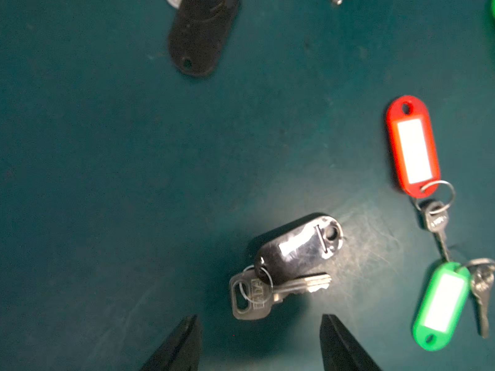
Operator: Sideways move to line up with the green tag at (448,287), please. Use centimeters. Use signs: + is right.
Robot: +10.0
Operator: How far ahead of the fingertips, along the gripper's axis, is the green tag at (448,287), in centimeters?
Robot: 1.5
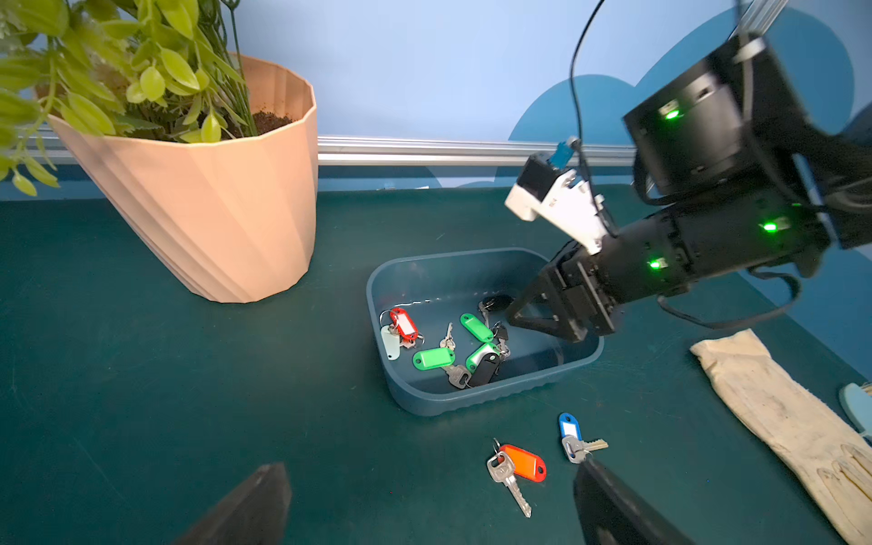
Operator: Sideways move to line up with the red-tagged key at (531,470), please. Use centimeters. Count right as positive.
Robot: +9.1
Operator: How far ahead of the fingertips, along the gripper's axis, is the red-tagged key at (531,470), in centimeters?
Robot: 11.5
